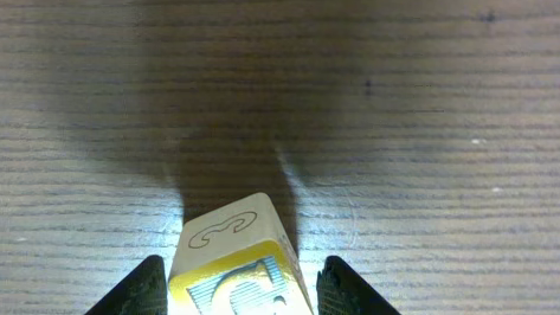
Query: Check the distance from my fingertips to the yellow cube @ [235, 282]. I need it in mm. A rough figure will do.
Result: 4mm
